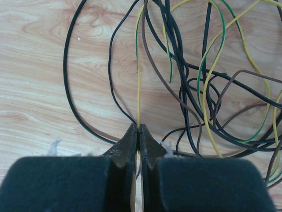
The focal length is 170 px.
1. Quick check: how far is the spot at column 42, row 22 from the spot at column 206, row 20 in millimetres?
around 138 millimeters
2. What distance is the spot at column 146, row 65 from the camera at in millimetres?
around 147 millimeters
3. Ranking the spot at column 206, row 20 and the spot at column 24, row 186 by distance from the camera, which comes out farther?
the spot at column 206, row 20
